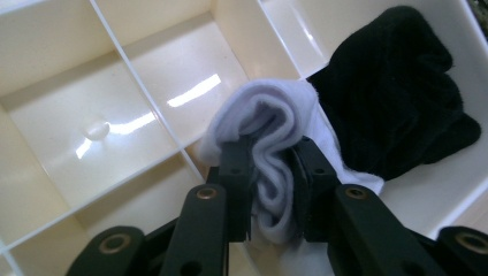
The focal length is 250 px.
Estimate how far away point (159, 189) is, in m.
0.129
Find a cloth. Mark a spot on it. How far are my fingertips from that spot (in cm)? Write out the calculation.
Where the fingertips would meet: pixel (267, 152), depth ≈ 11.2 cm
Cloth: pixel (383, 84), depth ≈ 9.8 cm
Ahead = object depth − fingertip depth = 9.8 − 11.2 = -1.4 cm
Right of the fingertips ≈ 4.5 cm
Down from the fingertips ≈ -2.8 cm
Distance = √(ahead² + right² + down²) = √((-1.4)² + 4.5² + (-2.8)²) = 5.5 cm
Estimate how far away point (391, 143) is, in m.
0.098
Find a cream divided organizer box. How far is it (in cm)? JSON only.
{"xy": [122, 70], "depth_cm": 12.8}
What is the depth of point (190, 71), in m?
0.138
